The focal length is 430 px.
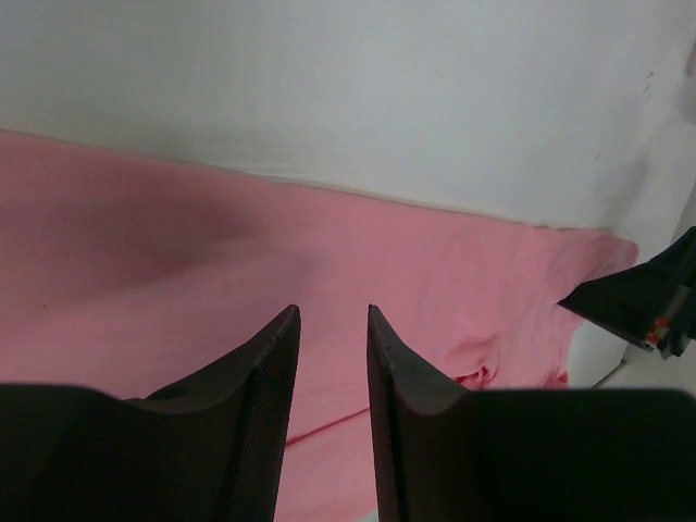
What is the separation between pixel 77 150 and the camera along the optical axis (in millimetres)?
122

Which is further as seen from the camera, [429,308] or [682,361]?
[682,361]

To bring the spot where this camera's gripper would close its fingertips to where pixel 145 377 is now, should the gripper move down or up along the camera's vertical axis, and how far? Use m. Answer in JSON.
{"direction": "down", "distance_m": 0.026}

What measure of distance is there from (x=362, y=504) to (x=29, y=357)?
0.25 m

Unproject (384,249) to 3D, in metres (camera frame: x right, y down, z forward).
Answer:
(0.019, -0.008, 0.219)

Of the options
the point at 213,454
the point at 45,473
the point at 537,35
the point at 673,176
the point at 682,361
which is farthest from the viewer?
the point at 682,361

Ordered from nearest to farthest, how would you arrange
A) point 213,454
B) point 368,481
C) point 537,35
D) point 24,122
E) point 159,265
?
point 213,454 < point 24,122 < point 159,265 < point 537,35 < point 368,481

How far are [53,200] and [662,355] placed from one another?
0.40 metres

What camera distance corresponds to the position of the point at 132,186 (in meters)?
0.13

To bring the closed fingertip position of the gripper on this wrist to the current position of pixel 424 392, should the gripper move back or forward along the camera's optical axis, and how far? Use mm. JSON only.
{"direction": "back", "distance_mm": 73}

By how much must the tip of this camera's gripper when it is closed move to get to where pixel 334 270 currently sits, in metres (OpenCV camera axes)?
(0.000, -0.014, 0.053)

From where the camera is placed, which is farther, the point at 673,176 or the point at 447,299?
the point at 673,176

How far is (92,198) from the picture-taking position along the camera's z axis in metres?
0.13

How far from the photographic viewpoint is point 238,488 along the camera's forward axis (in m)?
0.07

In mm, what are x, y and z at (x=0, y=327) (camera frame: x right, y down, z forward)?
(-103, 19, 125)

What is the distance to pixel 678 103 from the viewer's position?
425 mm

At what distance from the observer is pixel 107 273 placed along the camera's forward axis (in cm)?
13.9

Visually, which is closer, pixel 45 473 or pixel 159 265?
pixel 45 473

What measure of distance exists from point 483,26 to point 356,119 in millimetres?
89

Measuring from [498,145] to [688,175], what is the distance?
45.3cm

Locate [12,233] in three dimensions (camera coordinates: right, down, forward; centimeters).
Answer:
(-9.4, -0.9, 11.9)

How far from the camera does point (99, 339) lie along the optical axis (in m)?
0.14

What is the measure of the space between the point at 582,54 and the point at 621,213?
0.22 meters

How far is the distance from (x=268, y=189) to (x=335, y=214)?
0.120ft

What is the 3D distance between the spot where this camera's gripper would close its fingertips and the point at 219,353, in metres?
0.06

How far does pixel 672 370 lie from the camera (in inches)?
26.35

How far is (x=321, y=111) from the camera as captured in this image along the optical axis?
0.17m
